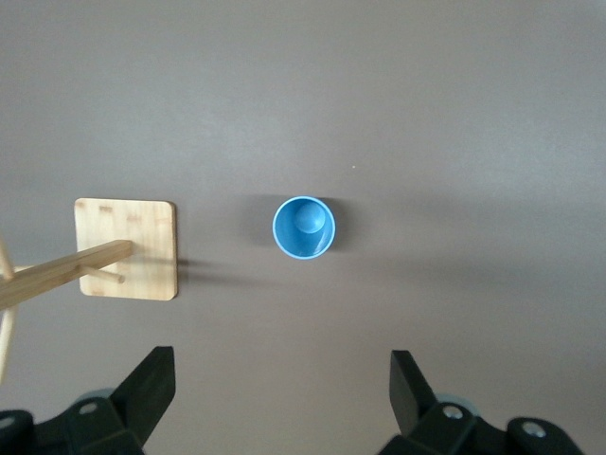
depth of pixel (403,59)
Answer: Approx. 20.3 inches
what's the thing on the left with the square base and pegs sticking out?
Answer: it looks like a wooden stand with pegs, probably a mug tree.
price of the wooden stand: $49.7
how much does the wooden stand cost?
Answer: $49.7
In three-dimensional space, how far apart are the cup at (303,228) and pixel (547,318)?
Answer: Approx. 15.8 inches
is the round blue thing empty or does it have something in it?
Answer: it looks empty.
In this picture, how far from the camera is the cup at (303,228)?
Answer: Approx. 22.1 inches
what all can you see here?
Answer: a blue cup, a wooden stand with pegs, and two black gripper fingers over a plain grey surface.
